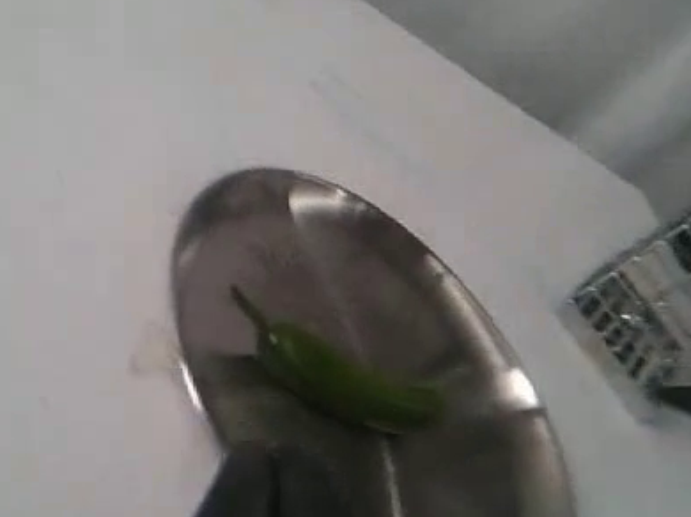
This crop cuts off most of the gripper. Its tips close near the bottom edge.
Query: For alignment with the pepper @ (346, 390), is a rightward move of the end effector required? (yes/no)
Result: Yes.
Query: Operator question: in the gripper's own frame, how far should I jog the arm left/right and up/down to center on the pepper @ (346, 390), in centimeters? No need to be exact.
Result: It's 3cm to the right and 10cm down in the gripper's frame.
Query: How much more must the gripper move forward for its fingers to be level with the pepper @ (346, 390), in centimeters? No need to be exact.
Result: 22cm from the fingertips.
